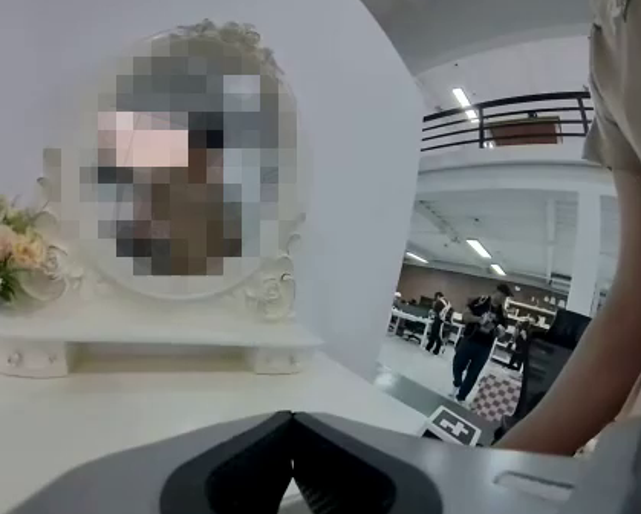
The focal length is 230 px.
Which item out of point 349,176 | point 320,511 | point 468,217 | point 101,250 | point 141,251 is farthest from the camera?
point 468,217

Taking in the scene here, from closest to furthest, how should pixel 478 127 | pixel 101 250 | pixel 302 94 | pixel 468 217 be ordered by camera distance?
pixel 101 250, pixel 302 94, pixel 478 127, pixel 468 217

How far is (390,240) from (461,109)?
3.399 meters

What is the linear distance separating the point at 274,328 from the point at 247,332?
0.336 ft

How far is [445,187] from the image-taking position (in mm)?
2918

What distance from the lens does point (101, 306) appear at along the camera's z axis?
13.79 inches

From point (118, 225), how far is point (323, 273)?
57.7cm

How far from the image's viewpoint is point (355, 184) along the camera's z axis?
812 millimetres

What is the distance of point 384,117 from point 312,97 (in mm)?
385

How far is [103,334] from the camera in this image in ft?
0.913

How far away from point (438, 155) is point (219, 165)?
3289 mm

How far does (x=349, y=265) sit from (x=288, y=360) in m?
0.421

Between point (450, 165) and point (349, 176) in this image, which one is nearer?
point (349, 176)

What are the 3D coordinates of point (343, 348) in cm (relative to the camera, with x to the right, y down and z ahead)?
(9.5, 35.3, 85.2)

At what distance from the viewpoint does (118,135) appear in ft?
1.258

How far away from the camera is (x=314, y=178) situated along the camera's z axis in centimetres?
68.8

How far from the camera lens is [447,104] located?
429.2 centimetres

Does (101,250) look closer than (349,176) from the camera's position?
Yes

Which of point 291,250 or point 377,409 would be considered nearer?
point 377,409

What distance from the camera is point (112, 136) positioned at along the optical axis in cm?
37.4

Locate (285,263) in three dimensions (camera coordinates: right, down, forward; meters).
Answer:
(-0.097, 0.018, 0.633)

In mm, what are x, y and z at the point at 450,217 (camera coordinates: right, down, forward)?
(2299, -738, 3920)

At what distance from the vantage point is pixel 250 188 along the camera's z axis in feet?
1.906
